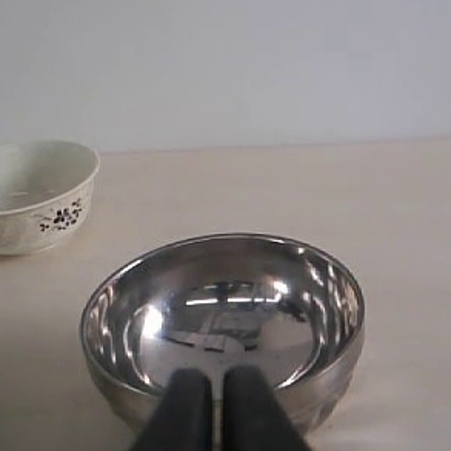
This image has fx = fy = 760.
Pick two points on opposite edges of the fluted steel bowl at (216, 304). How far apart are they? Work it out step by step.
Real span ≈ 13.2 cm
Edge pixels: (80, 331), (362, 334)
Span in the image = √((362 − 80)² + (334 − 331)²) = 282 px
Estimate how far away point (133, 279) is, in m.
0.398
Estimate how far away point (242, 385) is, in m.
0.109
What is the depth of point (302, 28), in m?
0.649
